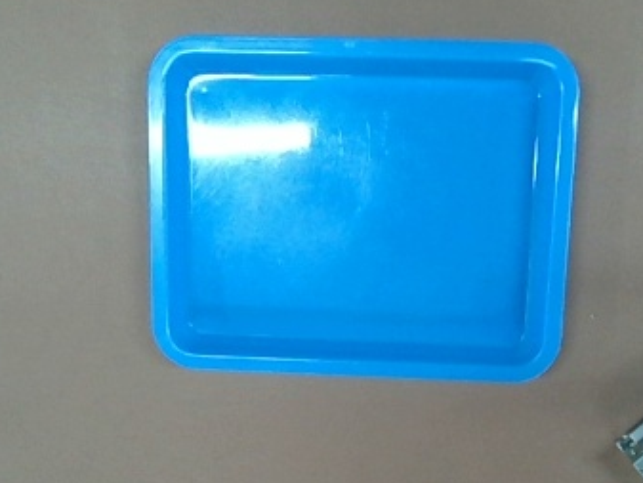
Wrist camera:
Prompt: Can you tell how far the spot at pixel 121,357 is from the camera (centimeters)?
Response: 64.9 centimeters

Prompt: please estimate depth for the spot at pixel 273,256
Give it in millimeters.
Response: 628 millimeters

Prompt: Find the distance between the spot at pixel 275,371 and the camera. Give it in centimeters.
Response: 61.3 centimeters

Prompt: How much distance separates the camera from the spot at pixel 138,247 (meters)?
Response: 0.641 meters

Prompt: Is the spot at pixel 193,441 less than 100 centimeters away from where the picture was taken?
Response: yes

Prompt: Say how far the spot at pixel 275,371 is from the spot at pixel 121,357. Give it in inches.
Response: 5.6 inches

